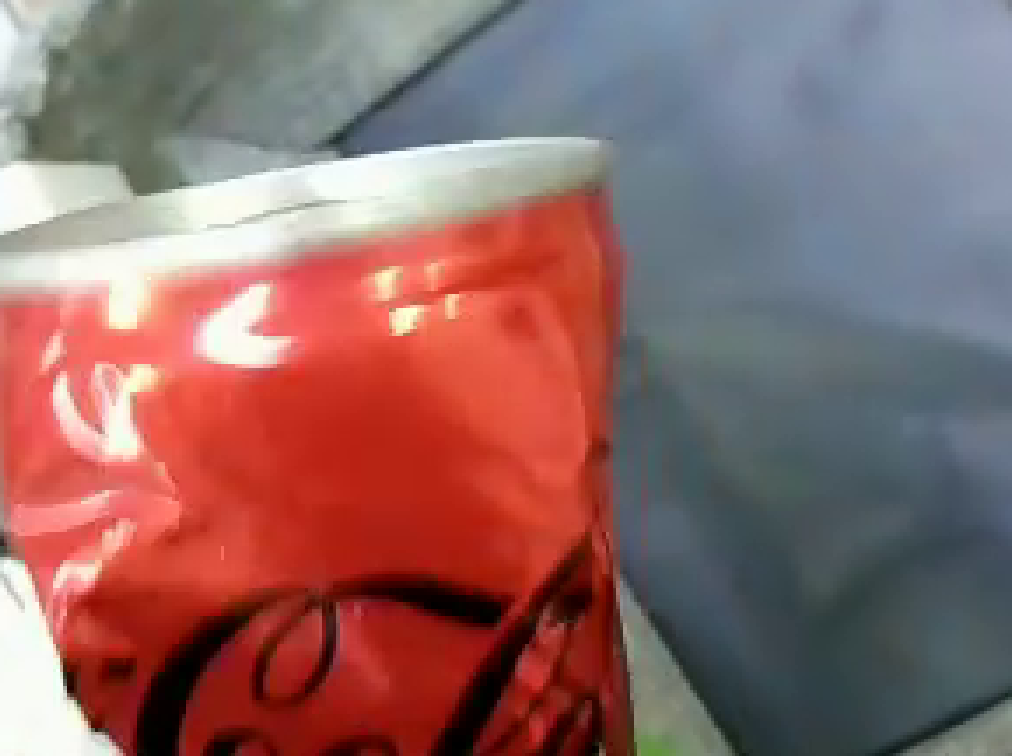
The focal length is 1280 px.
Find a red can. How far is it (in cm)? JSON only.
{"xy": [295, 407], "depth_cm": 8.8}
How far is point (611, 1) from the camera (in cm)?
29.5
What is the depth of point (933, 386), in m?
0.290
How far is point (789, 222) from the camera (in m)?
0.294
